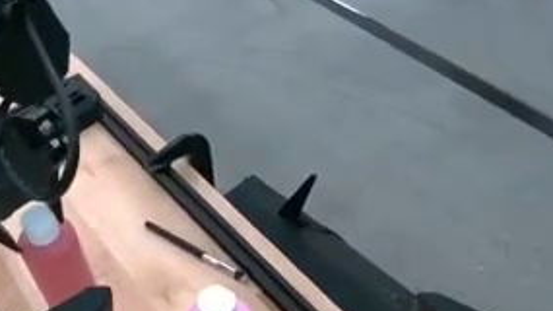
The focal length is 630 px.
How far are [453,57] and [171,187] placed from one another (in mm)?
1891

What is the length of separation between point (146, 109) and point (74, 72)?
134.3 centimetres

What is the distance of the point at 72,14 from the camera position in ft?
8.724

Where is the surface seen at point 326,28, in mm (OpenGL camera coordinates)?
(188, 493, -2560)

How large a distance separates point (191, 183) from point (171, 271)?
12.3cm

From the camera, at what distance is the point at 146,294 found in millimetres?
627

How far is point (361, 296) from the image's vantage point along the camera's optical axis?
1.051m

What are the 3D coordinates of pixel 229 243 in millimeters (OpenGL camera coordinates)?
(-51, -94, -664)

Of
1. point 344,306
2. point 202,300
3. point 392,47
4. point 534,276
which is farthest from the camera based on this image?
point 392,47

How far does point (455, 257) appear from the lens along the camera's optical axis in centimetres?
176.4

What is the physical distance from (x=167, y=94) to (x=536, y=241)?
1.285 meters

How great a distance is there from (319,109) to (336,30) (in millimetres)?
477

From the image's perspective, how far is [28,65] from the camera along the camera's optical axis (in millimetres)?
361

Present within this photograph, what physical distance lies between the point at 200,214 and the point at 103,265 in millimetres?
120

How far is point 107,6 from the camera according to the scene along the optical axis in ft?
8.871

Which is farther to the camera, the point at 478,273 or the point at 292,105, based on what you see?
the point at 292,105

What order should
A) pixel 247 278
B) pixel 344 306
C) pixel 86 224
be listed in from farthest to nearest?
pixel 344 306 → pixel 86 224 → pixel 247 278

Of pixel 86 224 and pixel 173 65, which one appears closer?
pixel 86 224

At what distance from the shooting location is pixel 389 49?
2.458m

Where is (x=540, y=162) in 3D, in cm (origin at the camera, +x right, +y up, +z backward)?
(79.5, -2.6, -202.4)

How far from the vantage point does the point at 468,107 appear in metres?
2.214

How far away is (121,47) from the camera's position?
2481mm

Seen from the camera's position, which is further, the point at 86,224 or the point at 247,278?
the point at 86,224
